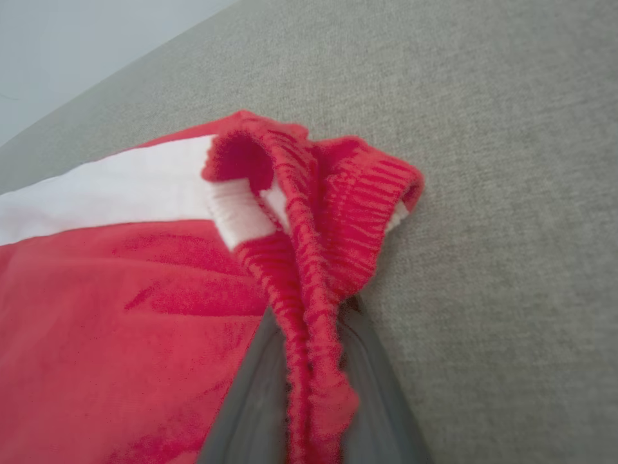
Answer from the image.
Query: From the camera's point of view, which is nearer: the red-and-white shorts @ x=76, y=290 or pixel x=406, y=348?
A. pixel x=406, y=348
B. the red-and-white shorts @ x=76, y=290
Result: A. pixel x=406, y=348
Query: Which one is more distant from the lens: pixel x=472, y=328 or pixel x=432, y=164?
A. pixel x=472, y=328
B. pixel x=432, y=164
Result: B. pixel x=432, y=164
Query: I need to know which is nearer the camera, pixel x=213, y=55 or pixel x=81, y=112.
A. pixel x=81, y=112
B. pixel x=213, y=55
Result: B. pixel x=213, y=55
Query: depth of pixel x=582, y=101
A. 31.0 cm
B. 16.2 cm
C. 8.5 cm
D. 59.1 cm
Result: C. 8.5 cm
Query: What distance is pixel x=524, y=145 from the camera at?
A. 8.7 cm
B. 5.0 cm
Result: A. 8.7 cm
